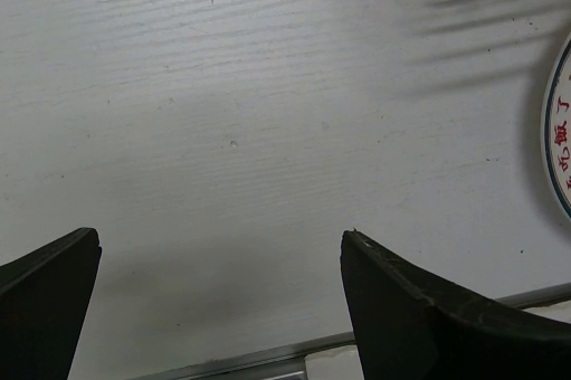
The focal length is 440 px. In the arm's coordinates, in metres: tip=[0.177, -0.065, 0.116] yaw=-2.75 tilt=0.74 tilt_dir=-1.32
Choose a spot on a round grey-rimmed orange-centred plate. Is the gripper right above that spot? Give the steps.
Round grey-rimmed orange-centred plate: pixel (570, 119)
Going straight down, the gripper lands at: (203, 191)
Offset right in the image ≈ 0.218 m
Offset up in the image ≈ 0.041 m
Image right, in the arm's axes = (cos(yaw), sin(yaw)) = (cos(-2.75), sin(-2.75)) = (-0.924, -0.382)
Image up, in the arm's axes = (-sin(yaw), cos(yaw)) = (0.382, -0.924)
Move = offset right × image right + offset up × image up = 0.218 × (-0.924, -0.382) + 0.041 × (0.382, -0.924) = (-0.186, -0.121) m
New position = tip + move = (0.177, -0.065) + (-0.186, -0.121) = (-0.009, -0.186) m
Distance to move = √((-0.186)² + (-0.121)²) = 0.222 m
Lined up (within 0.02 m)? 0.222 ≥ 0.02, so no
